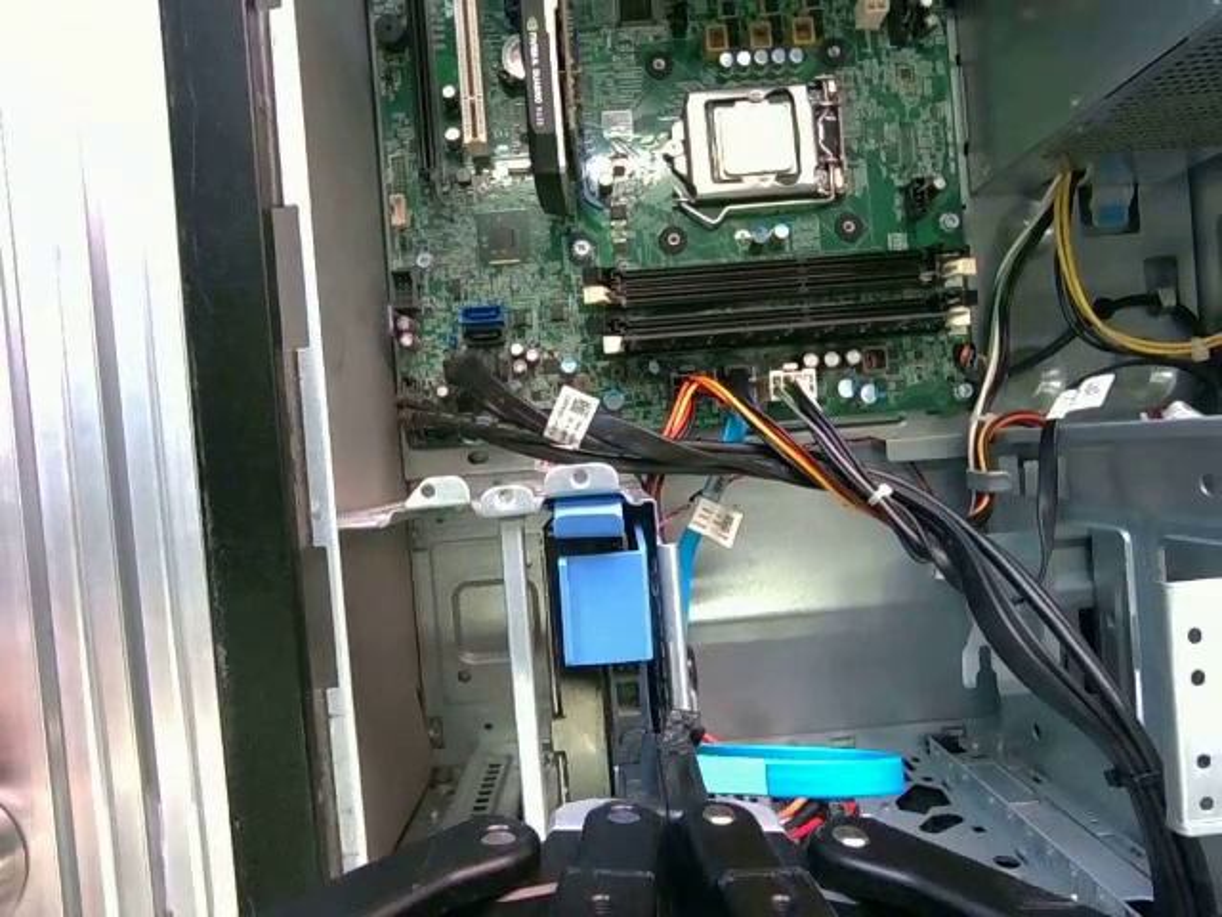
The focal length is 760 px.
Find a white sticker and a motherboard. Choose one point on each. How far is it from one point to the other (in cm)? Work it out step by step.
White sticker: pixel (575, 409), depth ≈ 24.9 cm
Motherboard: pixel (646, 191), depth ≈ 31.7 cm
Difference across the image ≈ 10.1 cm
Depth difference = 31.7 - 24.9 = 6.8 cm
Total distance = √(difference across the image² + depth difference²) = √(10.1² + 6.8²) = 12.2 cm
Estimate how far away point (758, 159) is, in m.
0.31
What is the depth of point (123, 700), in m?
0.34
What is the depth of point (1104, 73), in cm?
24.0
